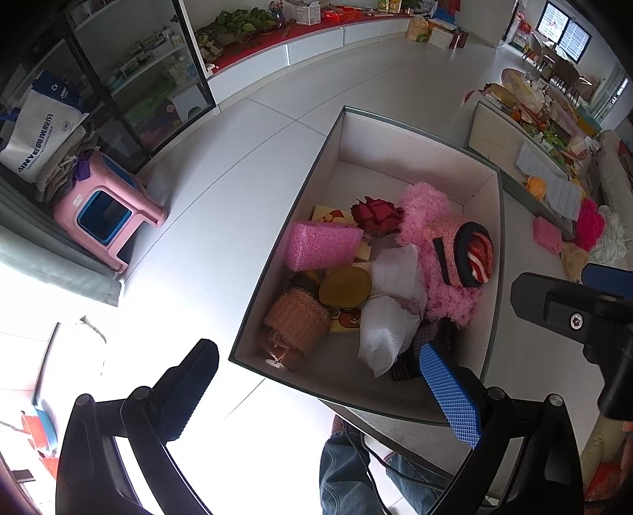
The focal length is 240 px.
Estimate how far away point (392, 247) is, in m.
0.257
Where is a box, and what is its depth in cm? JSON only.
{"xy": [370, 154], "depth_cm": 27.1}
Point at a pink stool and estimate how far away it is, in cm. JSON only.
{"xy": [119, 211], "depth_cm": 81.4}
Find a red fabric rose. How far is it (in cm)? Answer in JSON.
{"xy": [376, 217], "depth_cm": 21.9}
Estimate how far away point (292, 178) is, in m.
0.903
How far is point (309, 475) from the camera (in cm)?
63.3
